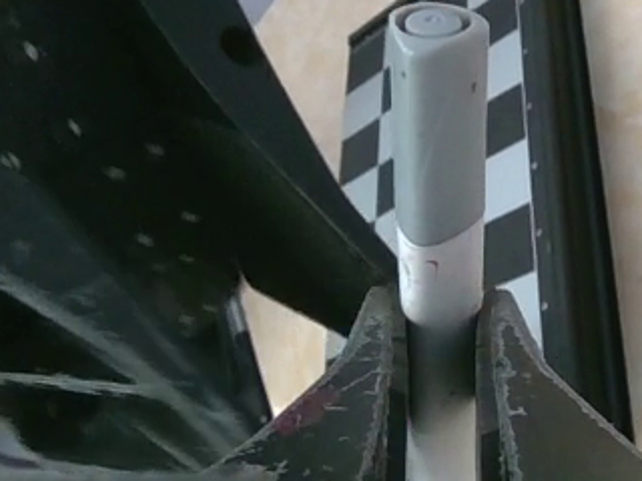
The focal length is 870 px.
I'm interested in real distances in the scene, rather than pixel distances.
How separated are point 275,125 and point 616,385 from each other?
0.236 metres

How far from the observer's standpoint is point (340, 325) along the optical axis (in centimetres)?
18.4

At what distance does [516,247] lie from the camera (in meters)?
0.380

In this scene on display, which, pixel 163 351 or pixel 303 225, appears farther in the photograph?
pixel 303 225

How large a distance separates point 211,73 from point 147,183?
0.103ft

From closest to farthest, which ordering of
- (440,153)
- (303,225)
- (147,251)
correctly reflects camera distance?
(440,153) < (303,225) < (147,251)

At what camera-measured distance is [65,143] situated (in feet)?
0.592

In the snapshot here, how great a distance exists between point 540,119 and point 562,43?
2.29 inches

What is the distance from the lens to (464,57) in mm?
100

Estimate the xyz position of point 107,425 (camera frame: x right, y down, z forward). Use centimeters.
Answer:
(-4.1, 3.7, 18.6)

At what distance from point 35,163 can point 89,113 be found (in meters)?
0.015

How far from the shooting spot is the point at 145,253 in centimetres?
19.1

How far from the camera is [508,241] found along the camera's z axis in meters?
0.386

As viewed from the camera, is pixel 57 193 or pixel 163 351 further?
pixel 57 193

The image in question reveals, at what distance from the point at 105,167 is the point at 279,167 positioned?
4.1 cm

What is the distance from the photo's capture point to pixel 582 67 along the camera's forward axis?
435mm

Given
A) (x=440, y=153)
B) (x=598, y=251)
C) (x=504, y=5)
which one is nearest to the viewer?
(x=440, y=153)

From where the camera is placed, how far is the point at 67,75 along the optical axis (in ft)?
0.588

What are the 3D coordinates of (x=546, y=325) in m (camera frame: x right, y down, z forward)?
(0.094, 0.035, 0.351)

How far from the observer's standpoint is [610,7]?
44.4 cm

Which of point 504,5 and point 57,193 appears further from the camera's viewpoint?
point 504,5

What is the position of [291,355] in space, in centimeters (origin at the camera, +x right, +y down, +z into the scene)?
(-1.5, 7.2, 56.1)

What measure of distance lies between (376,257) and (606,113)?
11.64 inches
